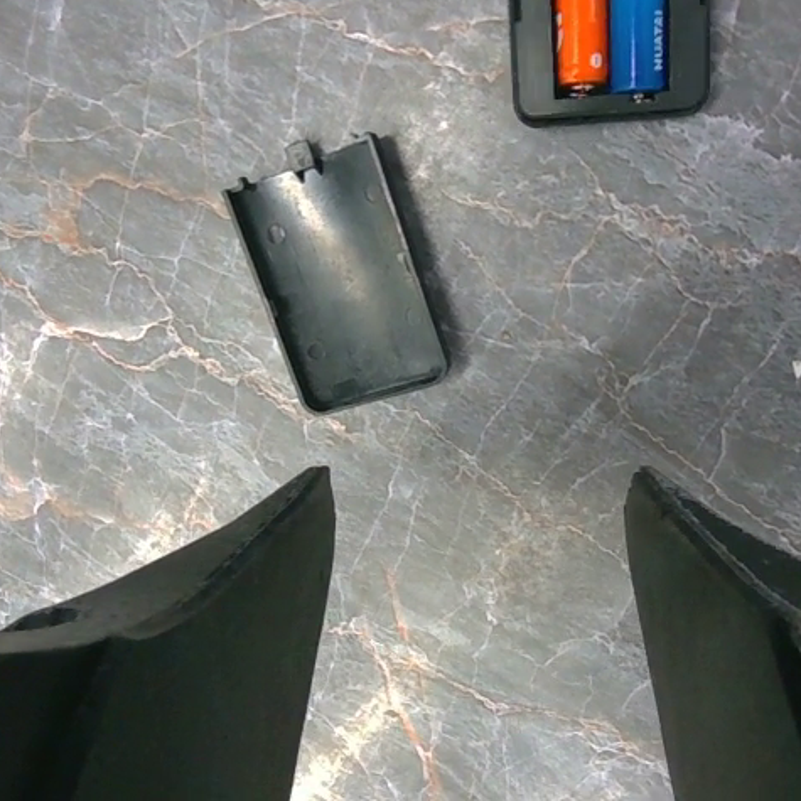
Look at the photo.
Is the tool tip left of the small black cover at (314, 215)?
No.
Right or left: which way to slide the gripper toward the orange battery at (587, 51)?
Right.
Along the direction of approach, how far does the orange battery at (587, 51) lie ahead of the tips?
2.1 in.
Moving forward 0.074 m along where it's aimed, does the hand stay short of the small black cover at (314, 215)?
No.
